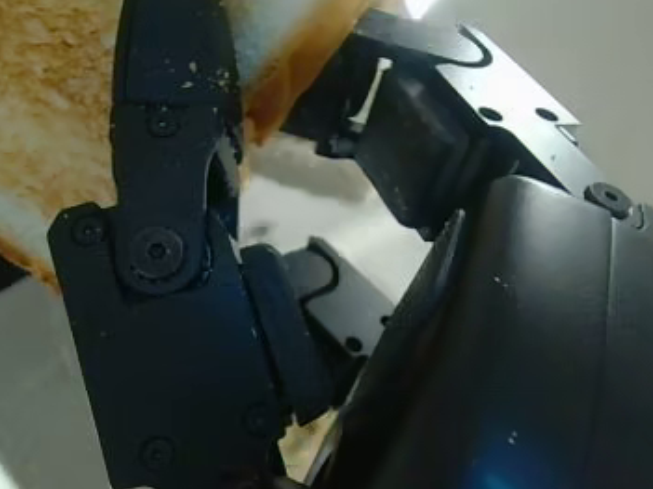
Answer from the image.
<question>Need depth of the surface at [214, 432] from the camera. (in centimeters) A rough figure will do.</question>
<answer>about 7 cm</answer>
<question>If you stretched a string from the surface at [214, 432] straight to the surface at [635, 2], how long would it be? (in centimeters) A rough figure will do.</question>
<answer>about 88 cm</answer>
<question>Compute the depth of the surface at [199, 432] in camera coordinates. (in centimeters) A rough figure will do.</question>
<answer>about 7 cm</answer>
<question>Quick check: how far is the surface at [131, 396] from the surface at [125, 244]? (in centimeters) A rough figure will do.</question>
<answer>about 2 cm</answer>
